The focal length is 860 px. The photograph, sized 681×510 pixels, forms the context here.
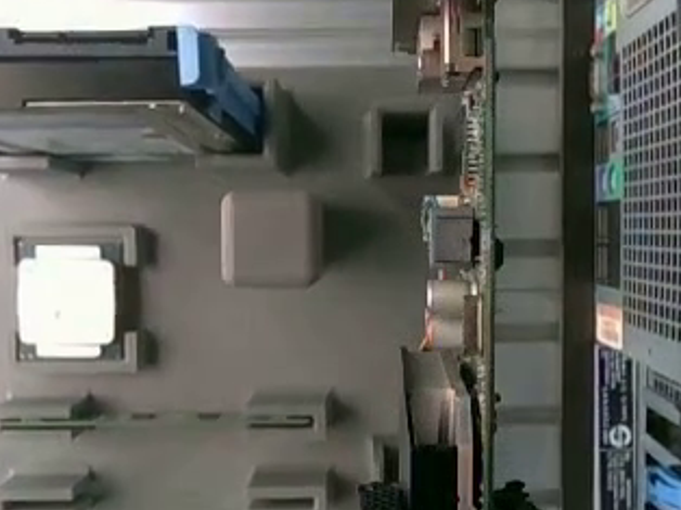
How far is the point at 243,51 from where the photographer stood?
0.401m

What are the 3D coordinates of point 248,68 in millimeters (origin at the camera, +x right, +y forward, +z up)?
(-42, 398, 86)

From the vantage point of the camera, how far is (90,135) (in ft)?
1.003

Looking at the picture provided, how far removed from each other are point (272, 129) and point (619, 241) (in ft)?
0.494

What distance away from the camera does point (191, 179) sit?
15.60 inches

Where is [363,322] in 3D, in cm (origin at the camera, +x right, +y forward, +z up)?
(1.1, 39.7, -3.1)

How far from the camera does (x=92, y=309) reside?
15.12 inches

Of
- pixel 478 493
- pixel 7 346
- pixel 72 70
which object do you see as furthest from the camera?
pixel 7 346

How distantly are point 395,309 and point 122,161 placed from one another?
140 millimetres

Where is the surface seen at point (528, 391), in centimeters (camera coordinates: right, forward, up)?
(8.9, 39.8, -6.4)

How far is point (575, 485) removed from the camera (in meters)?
0.385

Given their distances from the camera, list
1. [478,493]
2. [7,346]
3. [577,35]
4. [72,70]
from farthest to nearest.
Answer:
[7,346] > [577,35] > [72,70] > [478,493]

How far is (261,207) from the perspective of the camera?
25.6cm

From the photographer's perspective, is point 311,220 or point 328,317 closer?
point 311,220

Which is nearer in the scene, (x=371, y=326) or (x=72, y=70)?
(x=72, y=70)

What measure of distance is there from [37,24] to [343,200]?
0.536 ft

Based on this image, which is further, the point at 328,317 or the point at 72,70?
the point at 328,317

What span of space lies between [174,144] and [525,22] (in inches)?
6.96

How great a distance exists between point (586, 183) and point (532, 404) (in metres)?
0.107

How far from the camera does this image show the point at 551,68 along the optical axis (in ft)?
1.292

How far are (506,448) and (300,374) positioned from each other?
103mm

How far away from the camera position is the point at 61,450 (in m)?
0.401

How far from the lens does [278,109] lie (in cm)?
36.8
